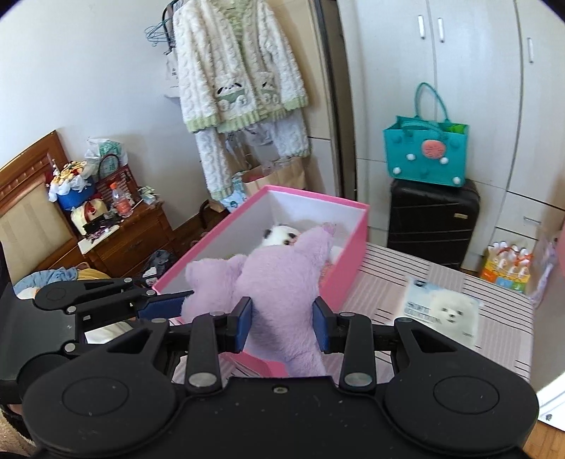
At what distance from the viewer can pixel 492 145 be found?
2.277ft

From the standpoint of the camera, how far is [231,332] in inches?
3.64

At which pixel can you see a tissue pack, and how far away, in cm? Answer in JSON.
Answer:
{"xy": [441, 311], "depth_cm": 32.2}

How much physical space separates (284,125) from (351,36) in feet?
1.868

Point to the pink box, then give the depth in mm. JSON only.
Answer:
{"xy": [348, 268], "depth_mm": 367}

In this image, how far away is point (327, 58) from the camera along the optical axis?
68.5 cm

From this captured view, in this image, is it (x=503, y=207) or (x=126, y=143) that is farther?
(x=126, y=143)

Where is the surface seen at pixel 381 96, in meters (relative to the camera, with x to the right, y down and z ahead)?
(0.397, -0.583, 0.857)

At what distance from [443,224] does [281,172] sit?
76.4 centimetres

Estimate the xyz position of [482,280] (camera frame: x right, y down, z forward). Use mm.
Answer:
(355, 61, 358)

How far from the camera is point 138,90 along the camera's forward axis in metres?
1.105

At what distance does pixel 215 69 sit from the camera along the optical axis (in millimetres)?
813

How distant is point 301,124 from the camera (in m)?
1.223

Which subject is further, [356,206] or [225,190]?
[225,190]

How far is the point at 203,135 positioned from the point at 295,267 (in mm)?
990

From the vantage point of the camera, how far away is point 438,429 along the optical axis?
0.117 feet

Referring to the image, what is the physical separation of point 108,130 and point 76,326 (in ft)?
4.598

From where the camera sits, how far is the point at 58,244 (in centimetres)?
95.1

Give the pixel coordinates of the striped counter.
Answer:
(501, 327)

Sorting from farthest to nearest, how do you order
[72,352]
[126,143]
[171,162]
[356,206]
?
[171,162]
[126,143]
[356,206]
[72,352]

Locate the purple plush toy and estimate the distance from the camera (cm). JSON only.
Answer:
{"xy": [282, 278], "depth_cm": 13.8}
